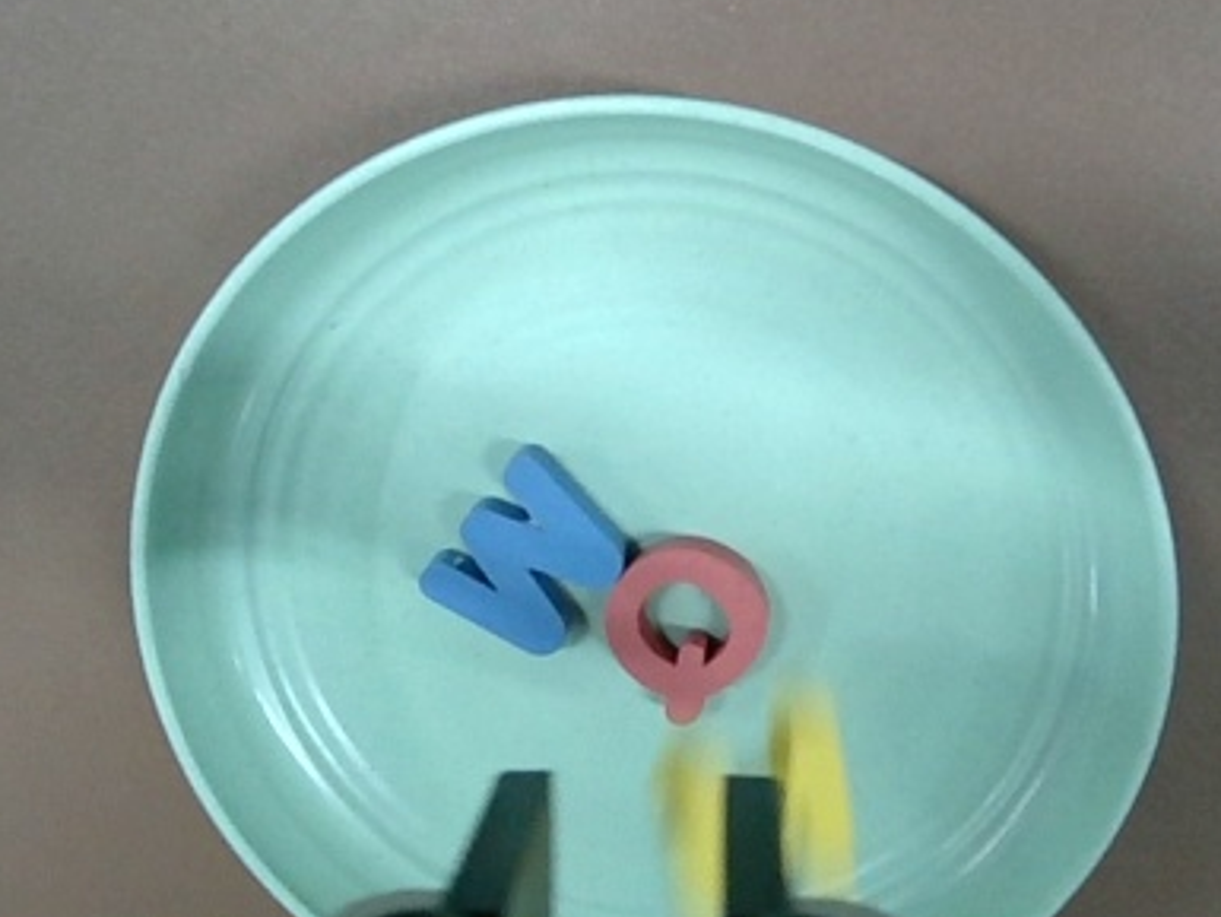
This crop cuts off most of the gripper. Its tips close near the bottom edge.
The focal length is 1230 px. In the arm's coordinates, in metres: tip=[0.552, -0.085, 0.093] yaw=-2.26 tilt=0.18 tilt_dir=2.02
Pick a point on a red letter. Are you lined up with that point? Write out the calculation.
Red letter: at (692, 626)
Where the gripper would land: (694, 607)
Error right in the picture ≈ -0.001 m
Error up in the picture ≈ -0.005 m
Picture right, in the arm's axes = (cos(yaw), sin(yaw)) = (cos(-2.26), sin(-2.26)) = (-0.636, -0.772)
Picture up, in the arm's axes = (-sin(yaw), cos(yaw)) = (0.772, -0.636)
Move = error right · picture right + error up · picture up = -0.001 · (-0.636, -0.772) + (-0.005) · (0.772, -0.636) = (-0.003, 0.004) m
New position = tip + move = (0.552, -0.085) + (-0.003, 0.004) = (0.549, -0.081) m
Length of the move = √((-0.003)² + 0.004²) = 0.005 m
Lined up (within 0.02 m)? 0.005 < 0.02, so yes
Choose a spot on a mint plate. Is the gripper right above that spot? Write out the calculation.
Mint plate: at (956, 379)
Where the gripper would land: (694, 607)
Error right in the picture ≈ 0.052 m
Error up in the picture ≈ 0.049 m
Picture right, in the arm's axes = (cos(yaw), sin(yaw)) = (cos(-2.26), sin(-2.26)) = (-0.636, -0.772)
Picture up, in the arm's axes = (-sin(yaw), cos(yaw)) = (0.772, -0.636)
Move = error right · picture right + error up · picture up = 0.052 · (-0.636, -0.772) + 0.049 · (0.772, -0.636) = (0.005, -0.071) m
New position = tip + move = (0.552, -0.085) + (0.005, -0.071) = (0.557, -0.156) m
Length of the move = √(0.005² + (-0.071)²) = 0.071 m
Lined up (within 0.02 m)? 0.071 ≥ 0.02, so no
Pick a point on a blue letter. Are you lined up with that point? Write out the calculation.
Blue letter: at (521, 560)
Where the gripper would land: (694, 607)
Error right in the picture ≈ -0.035 m
Error up in the picture ≈ 0.013 m
Picture right, in the arm's axes = (cos(yaw), sin(yaw)) = (cos(-2.26), sin(-2.26)) = (-0.636, -0.772)
Picture up, in the arm's axes = (-sin(yaw), cos(yaw)) = (0.772, -0.636)
Move = error right · picture right + error up · picture up = -0.035 · (-0.636, -0.772) + 0.013 · (0.772, -0.636) = (0.032, 0.019) m
New position = tip + move = (0.552, -0.085) + (0.032, 0.019) = (0.584, -0.066) m
Length of the move = √(0.032² + 0.019²) = 0.037 m
Lined up (within 0.02 m)? 0.037 ≥ 0.02, so no
